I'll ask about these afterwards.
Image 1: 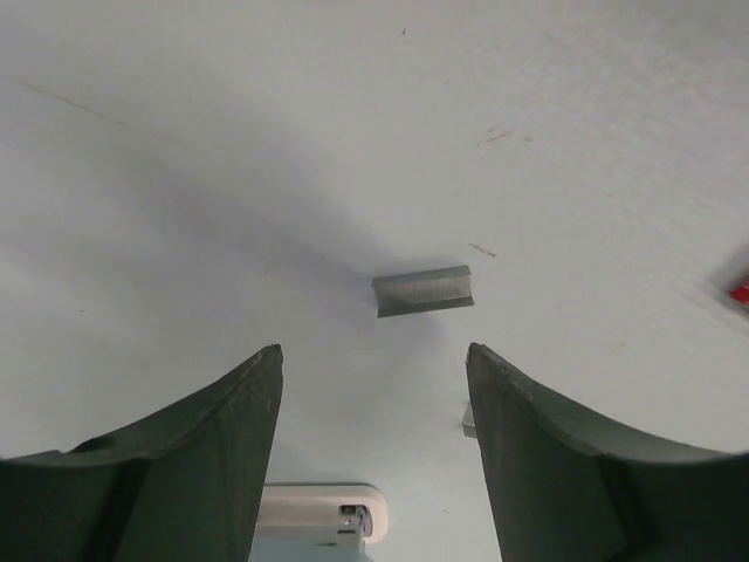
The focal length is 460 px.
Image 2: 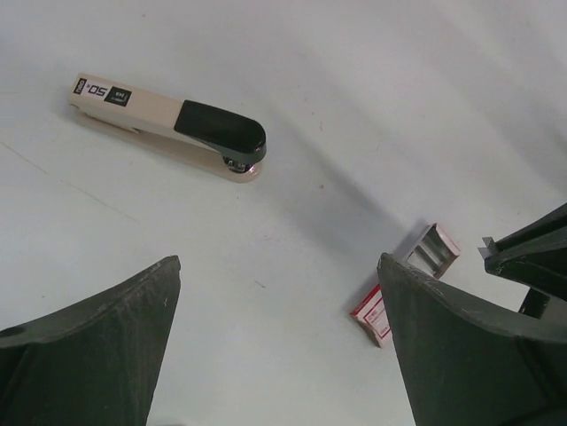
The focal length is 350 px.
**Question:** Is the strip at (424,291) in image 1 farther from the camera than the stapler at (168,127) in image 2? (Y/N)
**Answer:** N

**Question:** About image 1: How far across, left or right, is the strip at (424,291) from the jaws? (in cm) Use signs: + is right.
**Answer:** +1.9

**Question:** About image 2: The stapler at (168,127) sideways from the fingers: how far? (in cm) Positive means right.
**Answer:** -8.0

